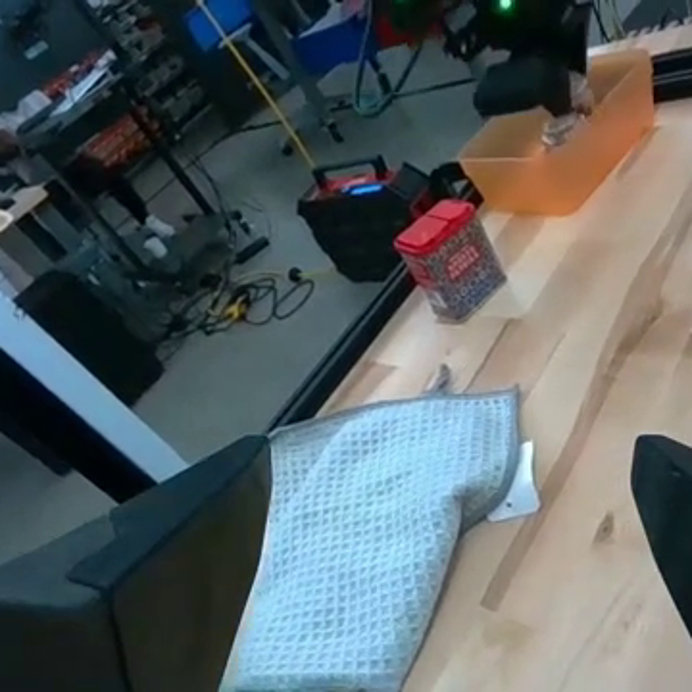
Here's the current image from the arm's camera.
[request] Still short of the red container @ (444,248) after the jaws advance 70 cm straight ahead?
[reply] no
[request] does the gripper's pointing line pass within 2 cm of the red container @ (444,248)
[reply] no
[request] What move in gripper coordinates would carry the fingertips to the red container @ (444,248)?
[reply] 2.7 cm right; 4.0 cm down; 41.5 cm forward
